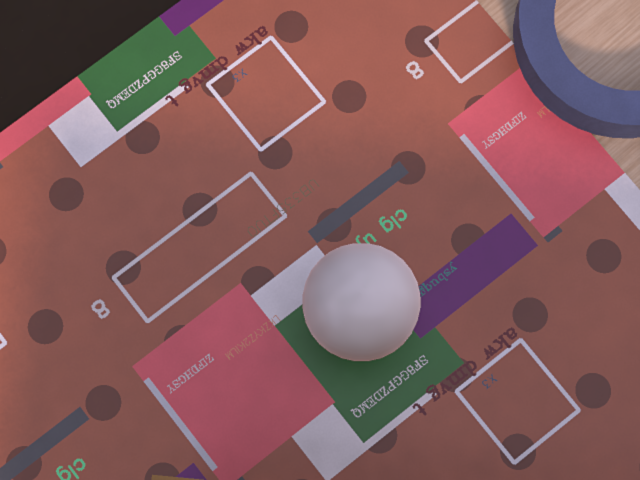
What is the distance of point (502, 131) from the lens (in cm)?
77.6

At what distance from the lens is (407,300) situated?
27.92 inches

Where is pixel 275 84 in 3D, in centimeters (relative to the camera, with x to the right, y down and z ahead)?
(-2.3, -8.0, 78.1)

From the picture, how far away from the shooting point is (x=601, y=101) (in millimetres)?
754

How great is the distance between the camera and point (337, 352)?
0.72 m

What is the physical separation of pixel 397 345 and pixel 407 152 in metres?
0.11

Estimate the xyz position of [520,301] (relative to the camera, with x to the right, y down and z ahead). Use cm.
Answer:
(10.0, 3.1, 75.7)

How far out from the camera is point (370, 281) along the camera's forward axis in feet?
2.30

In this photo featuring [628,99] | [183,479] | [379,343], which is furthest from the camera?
[628,99]

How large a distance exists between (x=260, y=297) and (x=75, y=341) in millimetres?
94

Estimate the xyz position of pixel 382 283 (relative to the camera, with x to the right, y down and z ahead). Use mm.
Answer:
(29, 20, 703)

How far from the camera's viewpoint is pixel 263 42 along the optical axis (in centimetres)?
78.6

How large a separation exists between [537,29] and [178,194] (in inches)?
7.85

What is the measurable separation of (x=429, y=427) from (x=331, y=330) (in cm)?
7.8

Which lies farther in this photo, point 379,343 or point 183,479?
point 379,343

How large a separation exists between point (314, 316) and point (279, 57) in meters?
0.15

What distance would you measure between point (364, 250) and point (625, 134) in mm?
156

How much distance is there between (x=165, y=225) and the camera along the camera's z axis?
2.510 feet

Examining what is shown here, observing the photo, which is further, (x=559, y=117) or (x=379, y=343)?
(x=559, y=117)

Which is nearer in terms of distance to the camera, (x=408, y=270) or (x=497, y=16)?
(x=408, y=270)

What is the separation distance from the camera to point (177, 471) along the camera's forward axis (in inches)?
29.09

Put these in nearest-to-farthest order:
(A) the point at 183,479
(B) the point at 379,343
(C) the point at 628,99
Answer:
1. (A) the point at 183,479
2. (B) the point at 379,343
3. (C) the point at 628,99

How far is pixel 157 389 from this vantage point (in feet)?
2.45
